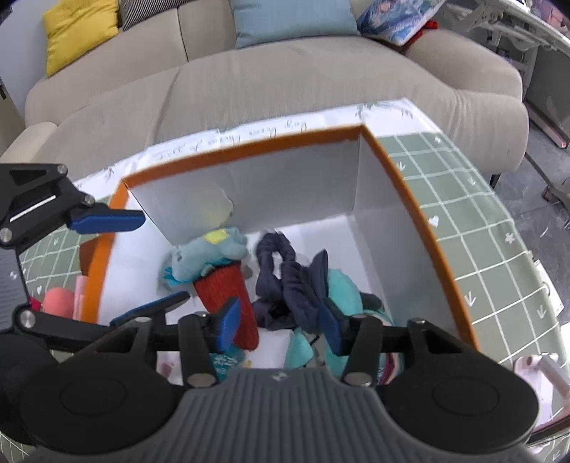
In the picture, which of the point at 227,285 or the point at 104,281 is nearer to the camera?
the point at 104,281

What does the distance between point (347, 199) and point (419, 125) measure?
250mm

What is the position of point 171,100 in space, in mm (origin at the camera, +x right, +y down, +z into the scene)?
(-274, -349, 569)

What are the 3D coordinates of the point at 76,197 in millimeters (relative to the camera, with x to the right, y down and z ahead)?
(-116, -24, 118)

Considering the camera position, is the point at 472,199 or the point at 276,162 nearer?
the point at 276,162

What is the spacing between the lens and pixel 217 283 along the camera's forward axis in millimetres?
219

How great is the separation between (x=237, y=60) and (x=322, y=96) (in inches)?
13.88

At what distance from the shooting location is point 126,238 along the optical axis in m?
0.195

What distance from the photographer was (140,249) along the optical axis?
0.217 meters

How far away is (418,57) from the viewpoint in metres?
0.598

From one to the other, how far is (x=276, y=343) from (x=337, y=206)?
153mm

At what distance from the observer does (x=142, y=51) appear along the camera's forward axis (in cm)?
78.2

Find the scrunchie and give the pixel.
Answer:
[281, 270]

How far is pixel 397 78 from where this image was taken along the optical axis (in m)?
0.496

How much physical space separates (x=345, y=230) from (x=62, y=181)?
0.830 ft

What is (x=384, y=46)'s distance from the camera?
664 millimetres

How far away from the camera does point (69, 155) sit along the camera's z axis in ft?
1.751

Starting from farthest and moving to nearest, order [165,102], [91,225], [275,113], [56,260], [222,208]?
[165,102]
[275,113]
[56,260]
[222,208]
[91,225]
